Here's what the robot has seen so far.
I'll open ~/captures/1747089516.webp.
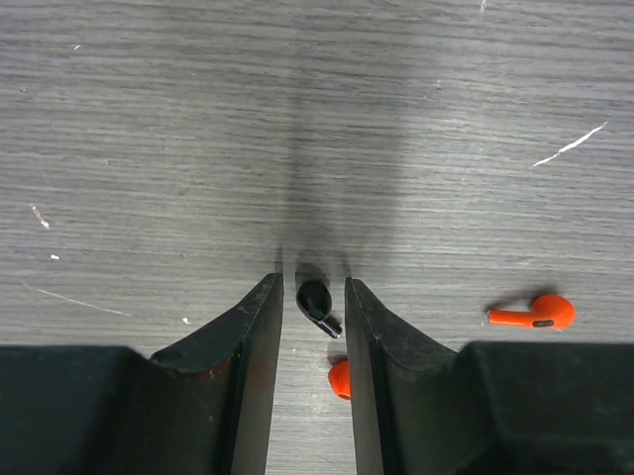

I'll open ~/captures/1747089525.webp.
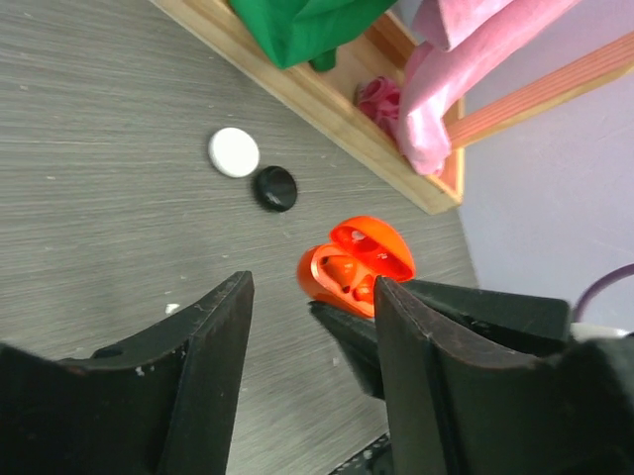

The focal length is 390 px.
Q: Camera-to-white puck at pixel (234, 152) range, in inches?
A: 14.6
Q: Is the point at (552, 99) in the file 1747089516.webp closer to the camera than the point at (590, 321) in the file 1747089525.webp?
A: yes
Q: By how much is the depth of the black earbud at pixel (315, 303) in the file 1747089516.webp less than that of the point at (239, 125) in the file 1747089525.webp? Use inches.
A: 10.0
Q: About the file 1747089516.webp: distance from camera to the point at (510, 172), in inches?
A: 5.2
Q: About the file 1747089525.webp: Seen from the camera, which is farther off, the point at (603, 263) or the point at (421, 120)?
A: point at (603, 263)
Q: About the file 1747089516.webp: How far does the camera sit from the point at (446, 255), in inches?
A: 5.9
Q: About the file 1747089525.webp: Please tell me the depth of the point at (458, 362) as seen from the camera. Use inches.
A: 2.7
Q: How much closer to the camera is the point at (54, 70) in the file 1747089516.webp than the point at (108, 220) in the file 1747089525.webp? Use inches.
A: 7.3
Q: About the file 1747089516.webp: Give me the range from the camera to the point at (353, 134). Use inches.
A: 5.0
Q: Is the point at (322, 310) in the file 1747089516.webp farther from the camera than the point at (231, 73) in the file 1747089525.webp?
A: no
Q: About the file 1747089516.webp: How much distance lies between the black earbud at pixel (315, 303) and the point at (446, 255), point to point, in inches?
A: 2.1
